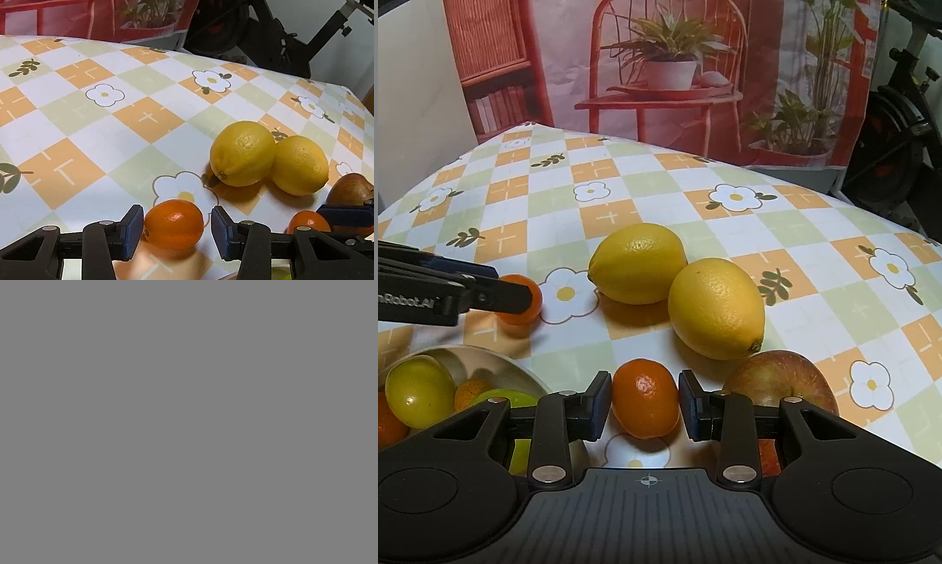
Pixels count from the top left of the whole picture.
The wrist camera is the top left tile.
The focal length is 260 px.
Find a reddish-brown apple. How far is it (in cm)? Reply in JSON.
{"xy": [352, 193], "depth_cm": 19.5}
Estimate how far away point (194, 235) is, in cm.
16.6
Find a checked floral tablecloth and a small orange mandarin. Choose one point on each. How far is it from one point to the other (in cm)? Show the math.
Checked floral tablecloth: at (49, 131), depth ≈ 22.5 cm
Small orange mandarin: at (174, 224), depth ≈ 16.1 cm
Difference in the image plane ≈ 13.5 cm
Depth difference = 22.5 - 16.1 = 6.4 cm
Total distance = √(difference in the image plane² + depth difference²) = √(13.5² + 6.4²) = 14.9 cm
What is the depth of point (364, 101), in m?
0.707
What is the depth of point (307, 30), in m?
1.168
